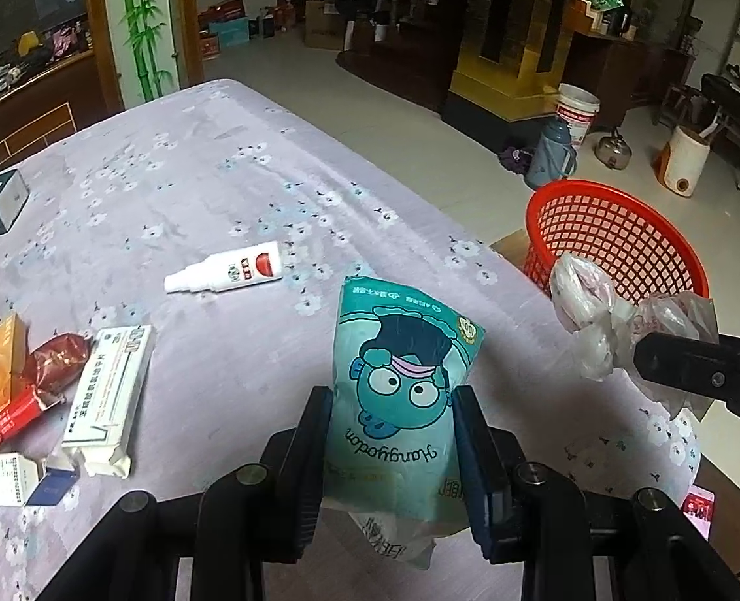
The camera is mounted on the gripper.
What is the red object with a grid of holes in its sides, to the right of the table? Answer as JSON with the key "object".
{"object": "plastic basket"}

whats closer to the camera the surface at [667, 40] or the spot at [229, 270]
the spot at [229, 270]

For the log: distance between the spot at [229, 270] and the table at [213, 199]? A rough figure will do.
140 mm

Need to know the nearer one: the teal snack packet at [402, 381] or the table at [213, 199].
the teal snack packet

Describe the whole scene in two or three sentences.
A black gripper is over a table with a pale flowered cloth, with a teal cartoon packet between its fingers. A white bottle and several small boxes and packets are also on the table. Beyond it is a cluttered room with a tiled floor, a red basket and some buckets.

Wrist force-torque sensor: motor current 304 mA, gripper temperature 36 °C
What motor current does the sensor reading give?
304 mA

